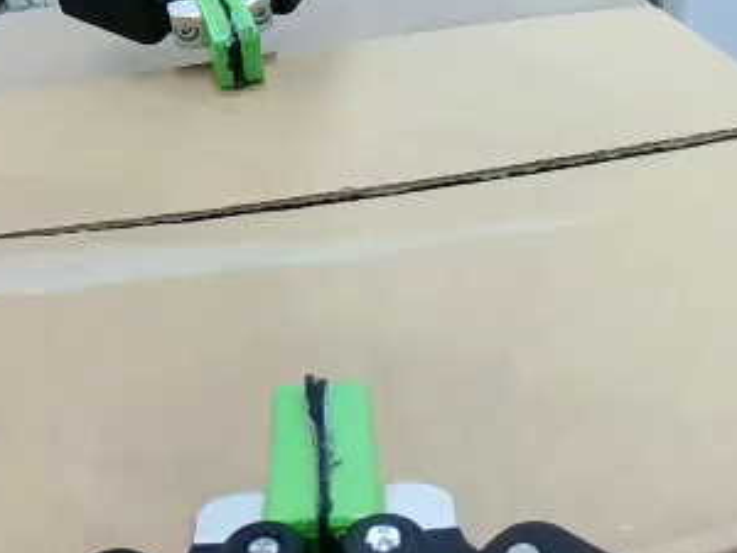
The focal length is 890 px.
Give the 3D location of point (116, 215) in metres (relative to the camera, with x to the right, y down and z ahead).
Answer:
(-0.072, -0.017, 0.249)

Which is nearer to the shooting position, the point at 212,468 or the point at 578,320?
the point at 212,468

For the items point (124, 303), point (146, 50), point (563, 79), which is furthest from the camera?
point (146, 50)

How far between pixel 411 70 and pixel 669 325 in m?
0.15

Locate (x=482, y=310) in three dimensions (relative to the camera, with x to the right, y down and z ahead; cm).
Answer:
(2.7, 0.8, 20.6)

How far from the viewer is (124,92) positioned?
0.32 metres

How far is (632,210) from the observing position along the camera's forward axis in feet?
0.76

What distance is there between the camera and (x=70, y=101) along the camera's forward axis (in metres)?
0.32

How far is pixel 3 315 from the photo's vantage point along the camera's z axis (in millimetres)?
215

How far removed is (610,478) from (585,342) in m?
0.04

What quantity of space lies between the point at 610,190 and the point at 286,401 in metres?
0.13

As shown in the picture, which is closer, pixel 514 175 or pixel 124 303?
pixel 124 303

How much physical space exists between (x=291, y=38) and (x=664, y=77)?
1.286ft

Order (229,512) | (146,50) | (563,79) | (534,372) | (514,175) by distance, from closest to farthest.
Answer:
(229,512)
(534,372)
(514,175)
(563,79)
(146,50)

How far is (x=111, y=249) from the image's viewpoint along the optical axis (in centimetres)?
23.5

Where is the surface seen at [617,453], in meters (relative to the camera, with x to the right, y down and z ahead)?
(0.050, 0.035, 0.170)

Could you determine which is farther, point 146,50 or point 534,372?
point 146,50

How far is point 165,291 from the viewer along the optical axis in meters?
0.22

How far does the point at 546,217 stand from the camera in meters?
0.23

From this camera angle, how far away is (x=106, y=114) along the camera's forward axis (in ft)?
1.00

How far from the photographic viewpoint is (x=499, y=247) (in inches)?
8.86

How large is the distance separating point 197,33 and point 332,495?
9.69 inches

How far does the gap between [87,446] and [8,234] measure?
94 millimetres
